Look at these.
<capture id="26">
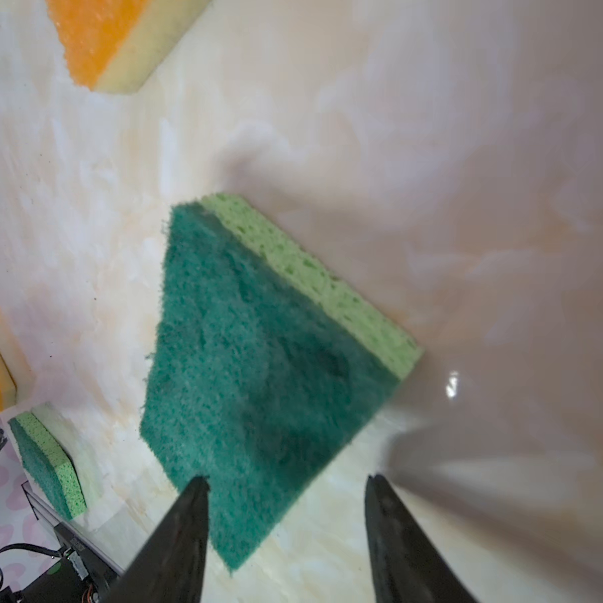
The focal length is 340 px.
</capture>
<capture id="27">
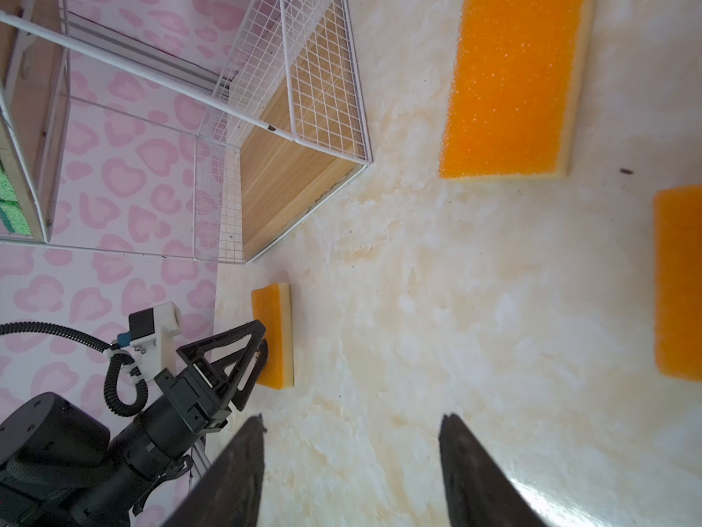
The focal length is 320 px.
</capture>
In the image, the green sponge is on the left.
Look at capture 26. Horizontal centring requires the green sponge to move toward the right.
